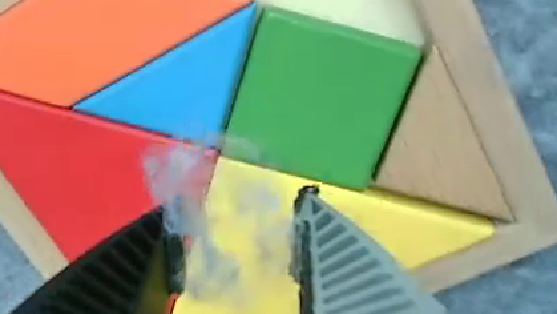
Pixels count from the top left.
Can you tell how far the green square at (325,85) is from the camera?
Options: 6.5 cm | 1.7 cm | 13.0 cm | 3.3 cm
13.0 cm
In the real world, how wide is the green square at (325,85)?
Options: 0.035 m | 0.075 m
0.035 m
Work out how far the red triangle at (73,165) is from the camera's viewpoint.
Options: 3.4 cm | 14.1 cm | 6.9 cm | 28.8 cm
14.1 cm
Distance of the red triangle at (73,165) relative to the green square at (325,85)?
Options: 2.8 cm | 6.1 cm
6.1 cm
